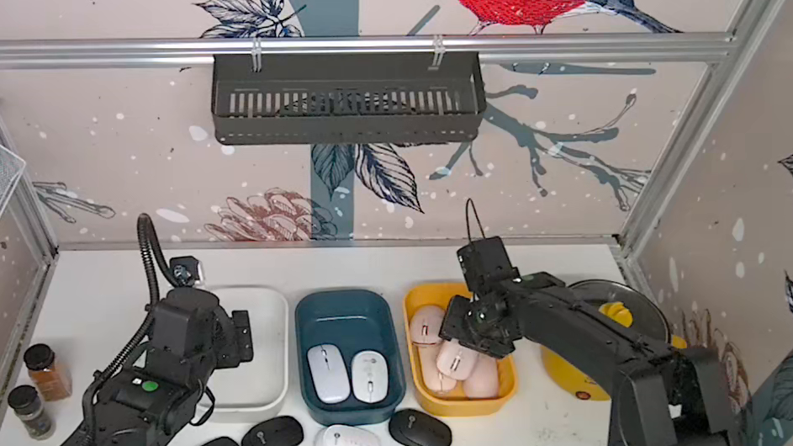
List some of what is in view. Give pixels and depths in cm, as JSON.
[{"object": "white storage box", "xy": [255, 386], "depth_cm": 100.3}, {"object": "brown spice jar", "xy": [48, 379], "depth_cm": 96.4}, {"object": "teal storage box", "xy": [350, 341], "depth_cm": 106.1}, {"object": "black mouse top", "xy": [269, 437], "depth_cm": 93.9}, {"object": "white mouse top", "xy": [336, 443], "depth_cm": 92.6}, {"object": "black mouse near boxes", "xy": [412, 428], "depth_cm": 94.2}]
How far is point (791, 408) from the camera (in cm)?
83.7
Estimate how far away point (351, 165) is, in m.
1.147
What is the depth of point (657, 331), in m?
0.970
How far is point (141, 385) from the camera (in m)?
0.609
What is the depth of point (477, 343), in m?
0.905
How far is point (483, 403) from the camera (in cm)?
98.4
